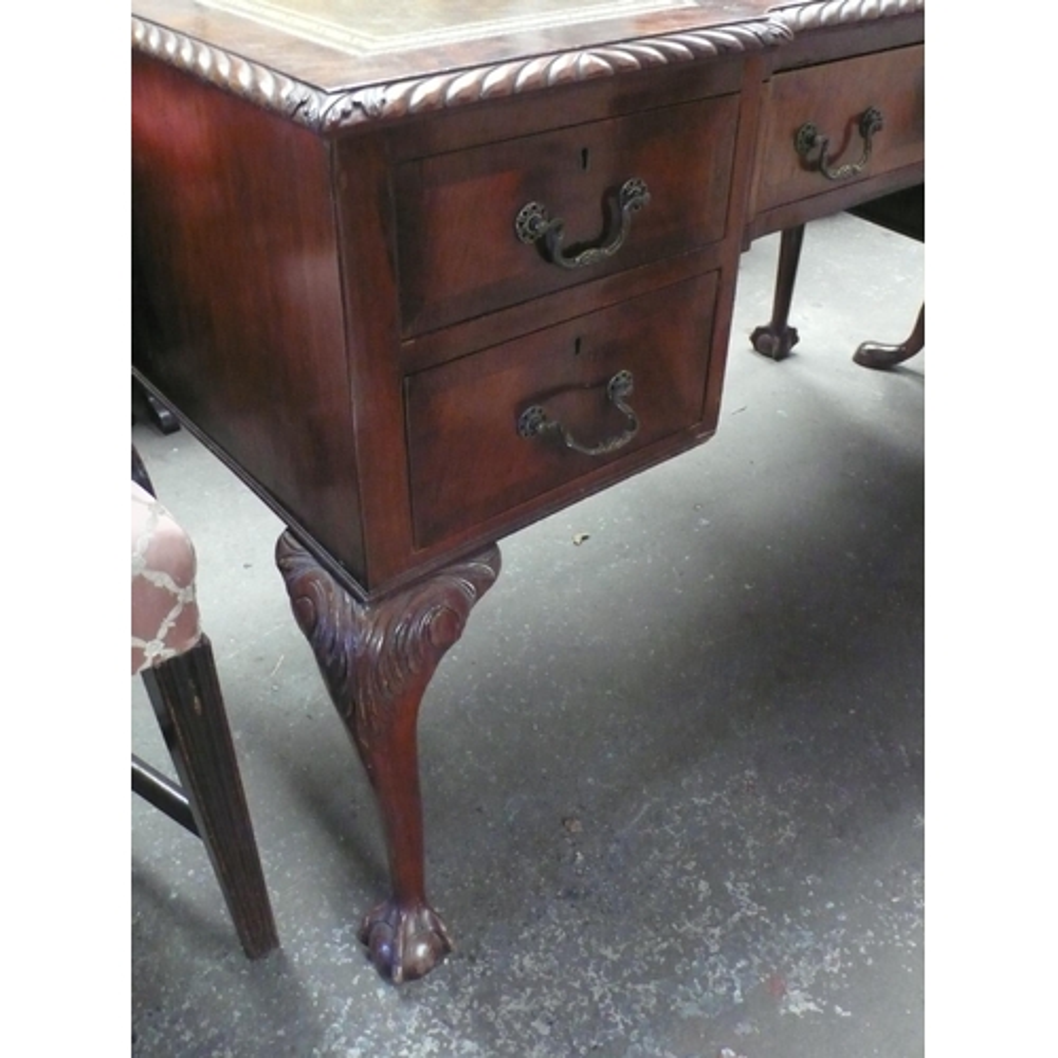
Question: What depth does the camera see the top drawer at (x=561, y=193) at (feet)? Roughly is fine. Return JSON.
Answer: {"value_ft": 4}

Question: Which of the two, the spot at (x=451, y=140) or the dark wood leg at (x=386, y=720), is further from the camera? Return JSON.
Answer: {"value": "dark wood leg at (x=386, y=720)"}

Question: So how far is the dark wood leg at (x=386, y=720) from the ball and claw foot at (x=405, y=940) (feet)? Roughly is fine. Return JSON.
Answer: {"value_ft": 1}

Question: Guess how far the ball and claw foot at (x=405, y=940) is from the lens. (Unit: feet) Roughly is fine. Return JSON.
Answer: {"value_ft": 6}

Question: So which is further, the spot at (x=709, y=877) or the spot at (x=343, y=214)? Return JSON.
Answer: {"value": "spot at (x=709, y=877)"}

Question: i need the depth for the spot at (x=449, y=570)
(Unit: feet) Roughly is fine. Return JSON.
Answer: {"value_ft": 5}

